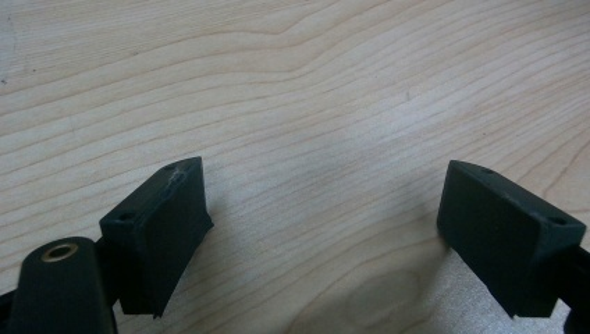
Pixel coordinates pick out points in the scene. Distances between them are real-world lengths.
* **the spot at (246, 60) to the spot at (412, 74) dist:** 7.2 cm.
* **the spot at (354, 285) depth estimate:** 9.2 cm.
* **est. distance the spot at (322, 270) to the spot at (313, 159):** 3.9 cm.
